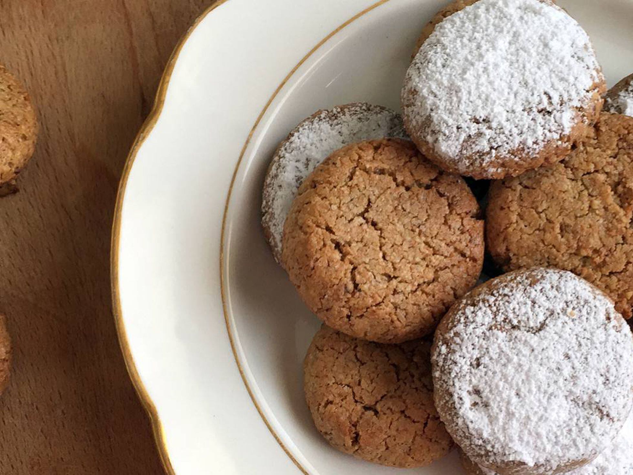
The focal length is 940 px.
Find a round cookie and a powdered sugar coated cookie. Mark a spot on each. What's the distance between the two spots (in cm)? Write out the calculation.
Round cookie: pixel (382, 241), depth ≈ 24.2 cm
Powdered sugar coated cookie: pixel (315, 153), depth ≈ 26.0 cm
Difference in the image plane ≈ 3.0 cm
Depth difference = 26.0 - 24.2 = 1.8 cm
Total distance = √(difference in the image plane² + depth difference²) = √(3.0² + 1.8²) = 3.5 cm
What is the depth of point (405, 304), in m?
0.241
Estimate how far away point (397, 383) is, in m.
0.254
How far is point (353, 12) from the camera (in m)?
0.267
